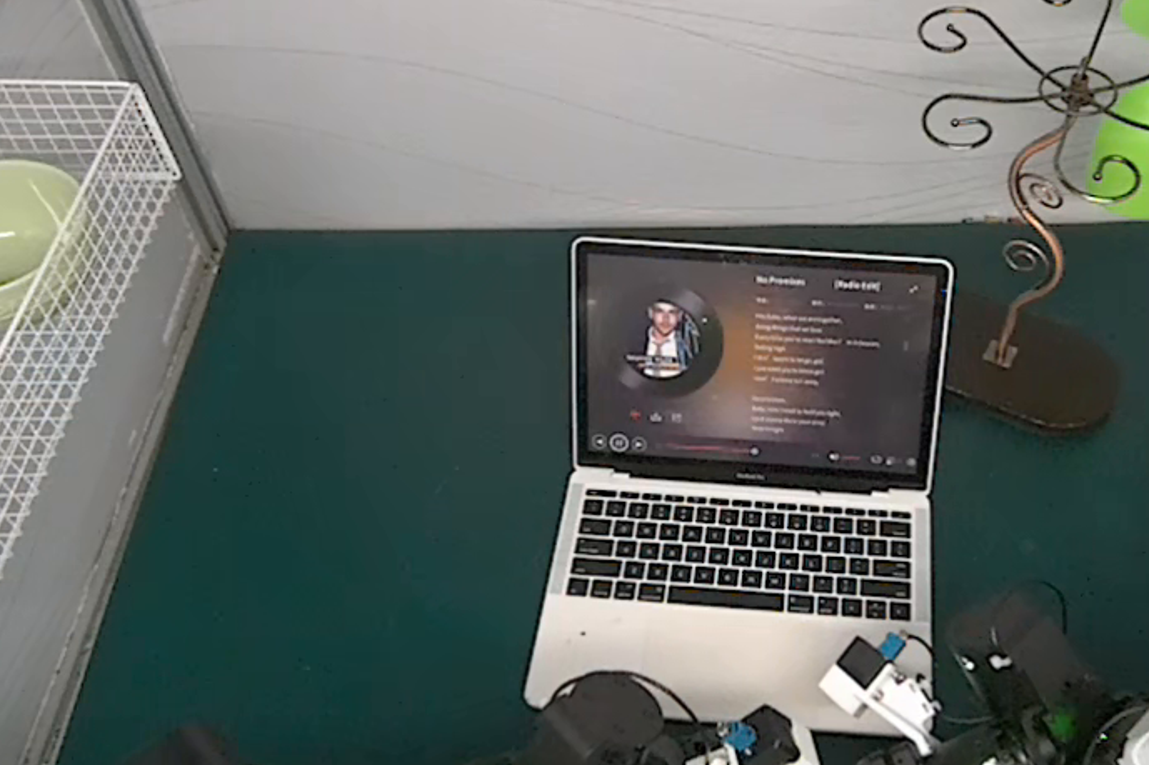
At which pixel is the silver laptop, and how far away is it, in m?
(752, 509), 1.019 m
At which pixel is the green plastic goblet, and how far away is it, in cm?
(1143, 130), 86.1 cm
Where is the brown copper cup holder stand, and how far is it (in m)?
(1088, 95), 0.887 m
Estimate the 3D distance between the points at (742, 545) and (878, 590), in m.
0.12
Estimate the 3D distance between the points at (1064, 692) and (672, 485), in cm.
39.9
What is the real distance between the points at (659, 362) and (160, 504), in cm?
44.8
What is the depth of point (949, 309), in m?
0.97
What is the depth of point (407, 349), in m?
1.18
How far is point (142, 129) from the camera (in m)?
0.79
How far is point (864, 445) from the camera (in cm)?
102.1
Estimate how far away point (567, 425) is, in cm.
103.3
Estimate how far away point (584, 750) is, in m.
0.67
